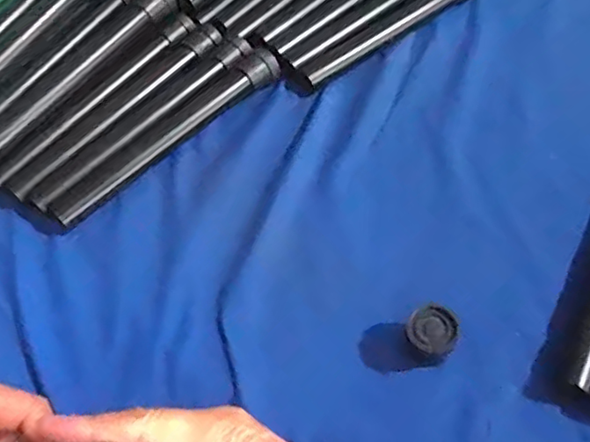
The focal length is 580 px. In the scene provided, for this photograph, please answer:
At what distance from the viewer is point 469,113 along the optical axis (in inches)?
20.79

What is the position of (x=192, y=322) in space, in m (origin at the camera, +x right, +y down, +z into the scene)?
(-0.075, 0.075, 0.433)

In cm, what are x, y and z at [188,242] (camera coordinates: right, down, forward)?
(-8.5, 1.7, 47.5)

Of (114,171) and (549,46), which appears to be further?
(549,46)

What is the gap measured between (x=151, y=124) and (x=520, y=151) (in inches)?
13.07

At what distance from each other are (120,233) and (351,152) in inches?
8.11

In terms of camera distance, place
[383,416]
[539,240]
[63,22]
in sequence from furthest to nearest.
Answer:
[63,22] → [539,240] → [383,416]

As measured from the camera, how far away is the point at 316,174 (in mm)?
496

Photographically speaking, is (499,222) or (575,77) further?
(575,77)

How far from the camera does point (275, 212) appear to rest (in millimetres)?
475

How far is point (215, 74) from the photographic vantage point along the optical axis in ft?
1.822

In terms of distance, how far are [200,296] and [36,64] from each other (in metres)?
0.274

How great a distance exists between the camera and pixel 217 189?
50.4 centimetres

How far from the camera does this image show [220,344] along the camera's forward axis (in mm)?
421

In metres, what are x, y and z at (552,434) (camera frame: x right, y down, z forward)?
(0.162, 0.134, 0.362)

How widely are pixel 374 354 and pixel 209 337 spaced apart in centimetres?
11.8

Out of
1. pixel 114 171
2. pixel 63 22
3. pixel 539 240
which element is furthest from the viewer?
pixel 63 22

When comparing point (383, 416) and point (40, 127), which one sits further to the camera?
point (40, 127)

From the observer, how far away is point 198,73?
55.9 centimetres

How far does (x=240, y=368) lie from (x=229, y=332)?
29mm

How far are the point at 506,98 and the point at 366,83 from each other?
0.133 m

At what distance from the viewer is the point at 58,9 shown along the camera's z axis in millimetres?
555

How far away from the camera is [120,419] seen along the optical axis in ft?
0.939
